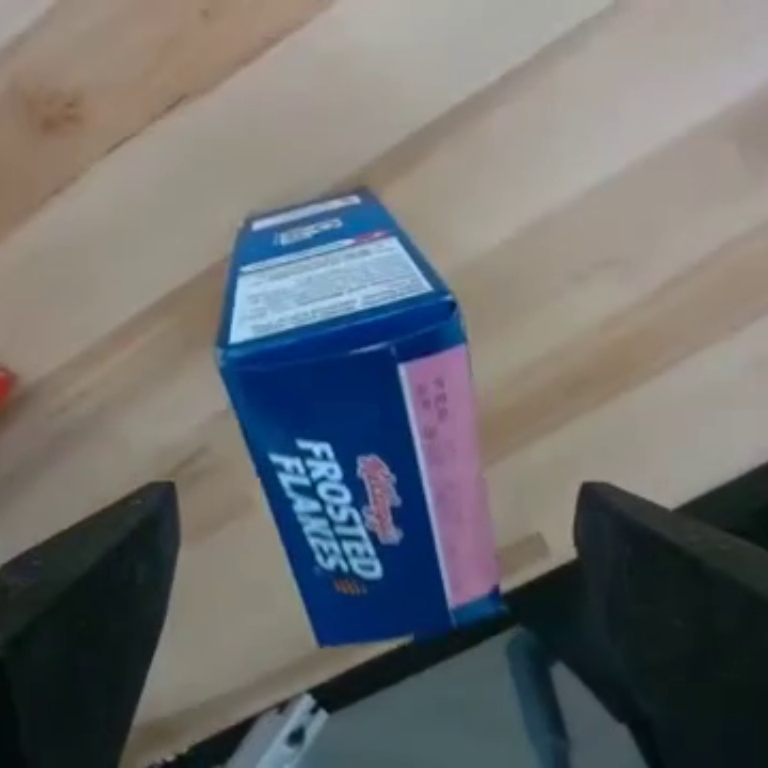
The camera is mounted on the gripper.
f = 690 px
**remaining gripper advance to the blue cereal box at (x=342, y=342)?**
0.6 inches

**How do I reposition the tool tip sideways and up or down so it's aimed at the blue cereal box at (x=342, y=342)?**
left: 0.2 inches; up: 0.9 inches

